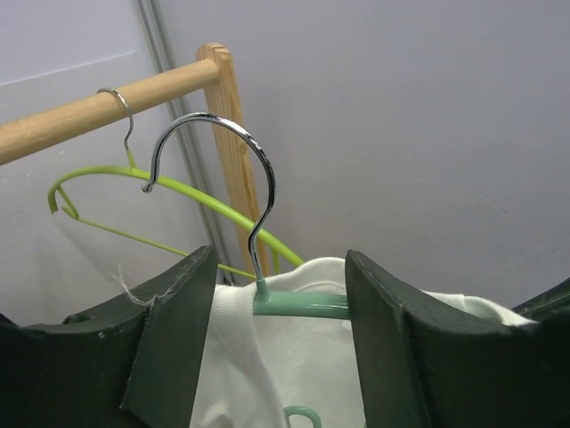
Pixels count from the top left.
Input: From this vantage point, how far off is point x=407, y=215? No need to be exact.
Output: 60 centimetres
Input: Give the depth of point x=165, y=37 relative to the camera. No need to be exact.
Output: 63 centimetres
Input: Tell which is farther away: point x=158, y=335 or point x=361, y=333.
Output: point x=361, y=333
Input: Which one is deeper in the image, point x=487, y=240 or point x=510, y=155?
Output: point x=487, y=240
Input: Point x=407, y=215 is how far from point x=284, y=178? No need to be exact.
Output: 24 centimetres
